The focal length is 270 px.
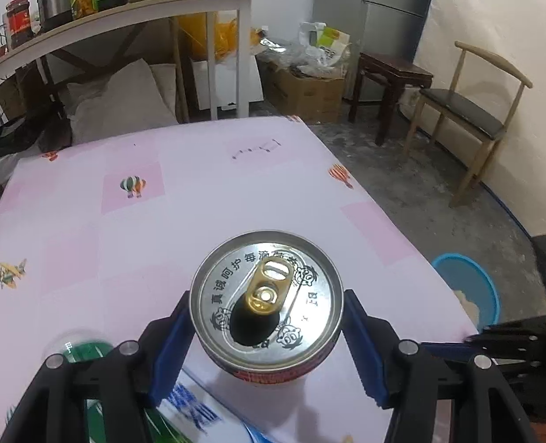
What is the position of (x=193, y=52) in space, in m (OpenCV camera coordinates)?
(-0.434, -0.940, 1.256)

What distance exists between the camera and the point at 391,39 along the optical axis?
1.355 metres

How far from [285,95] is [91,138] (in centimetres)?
100.9

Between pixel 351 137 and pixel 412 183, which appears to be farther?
pixel 351 137

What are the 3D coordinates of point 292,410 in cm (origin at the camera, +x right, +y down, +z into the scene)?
(1.6, 14.8, 17.6)

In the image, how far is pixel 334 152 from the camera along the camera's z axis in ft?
4.162

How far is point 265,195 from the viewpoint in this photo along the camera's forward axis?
339 millimetres

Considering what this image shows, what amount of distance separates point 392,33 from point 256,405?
76.30 inches

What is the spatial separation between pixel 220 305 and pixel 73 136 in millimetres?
1055

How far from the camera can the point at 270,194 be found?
1.117 ft

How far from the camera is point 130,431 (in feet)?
0.135

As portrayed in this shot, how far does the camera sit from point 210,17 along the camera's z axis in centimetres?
87.6

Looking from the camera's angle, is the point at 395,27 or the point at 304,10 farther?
the point at 304,10

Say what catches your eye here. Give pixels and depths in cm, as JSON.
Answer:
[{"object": "opened red drink can", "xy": [266, 301], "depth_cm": 9.7}, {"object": "white shelf", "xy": [135, 13], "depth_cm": 41.5}, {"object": "dark stool", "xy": [392, 75], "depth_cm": 106.6}, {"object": "wooden chair", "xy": [472, 115], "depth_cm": 85.9}]

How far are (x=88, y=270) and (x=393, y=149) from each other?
144.6 centimetres

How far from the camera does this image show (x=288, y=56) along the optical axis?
132.9 centimetres

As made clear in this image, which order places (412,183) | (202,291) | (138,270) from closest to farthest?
(202,291), (138,270), (412,183)

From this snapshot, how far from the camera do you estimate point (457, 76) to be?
100.3 cm
